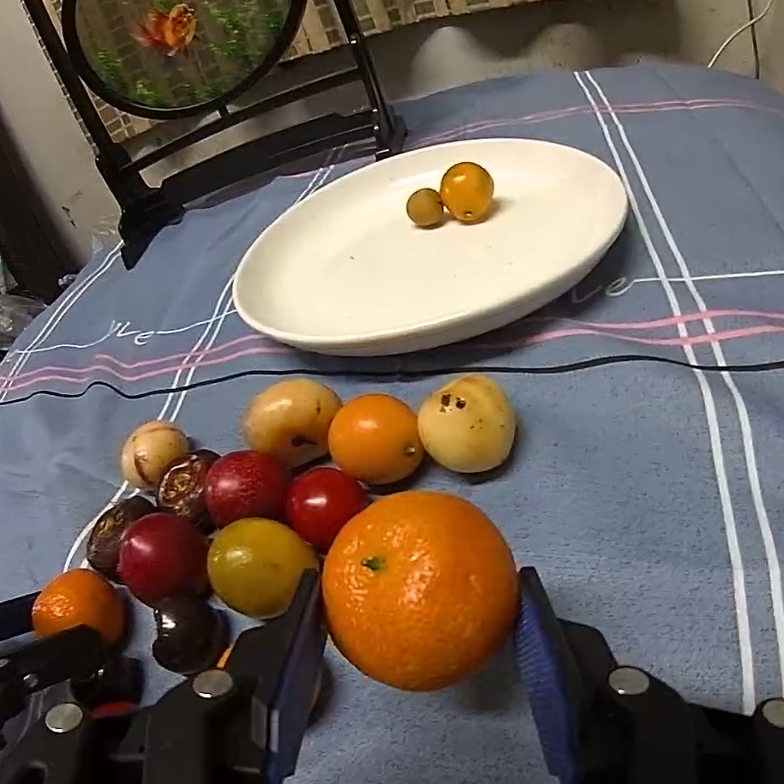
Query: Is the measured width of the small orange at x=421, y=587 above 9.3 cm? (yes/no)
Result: No.
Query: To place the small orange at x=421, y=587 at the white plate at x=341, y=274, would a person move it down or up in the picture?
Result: Up.
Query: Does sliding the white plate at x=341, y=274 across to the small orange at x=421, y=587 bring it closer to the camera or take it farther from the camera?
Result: Closer.
